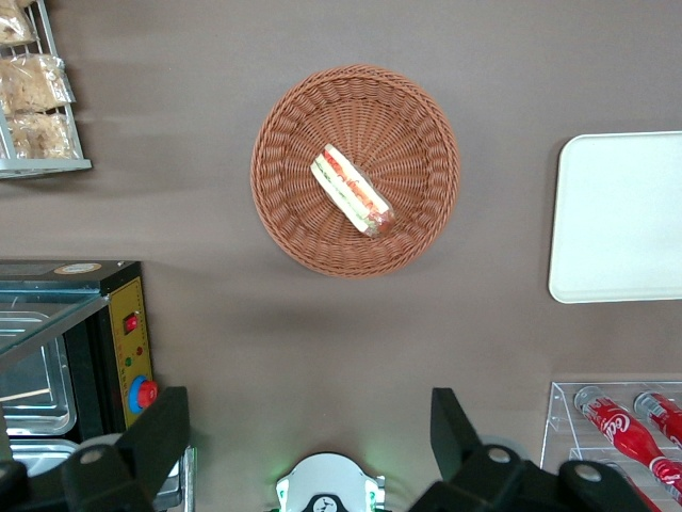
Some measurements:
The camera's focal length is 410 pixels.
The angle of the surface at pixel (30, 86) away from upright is 80°.
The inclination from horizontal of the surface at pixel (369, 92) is 59°.
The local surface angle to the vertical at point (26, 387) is 86°.
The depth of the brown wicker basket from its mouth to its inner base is 0.04 metres.
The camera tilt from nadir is 14°.
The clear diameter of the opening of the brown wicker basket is 0.28 metres.
